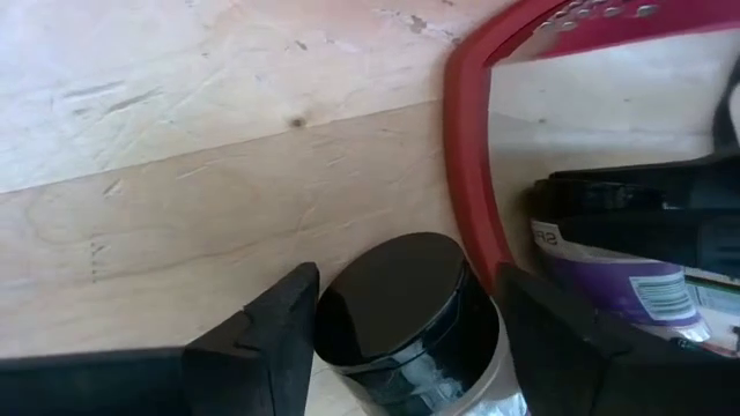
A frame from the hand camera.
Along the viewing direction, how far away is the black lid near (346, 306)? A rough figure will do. 9 cm
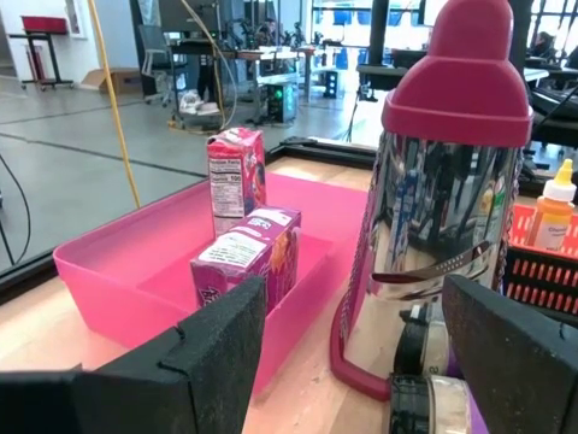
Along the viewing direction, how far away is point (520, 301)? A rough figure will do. 34 cm
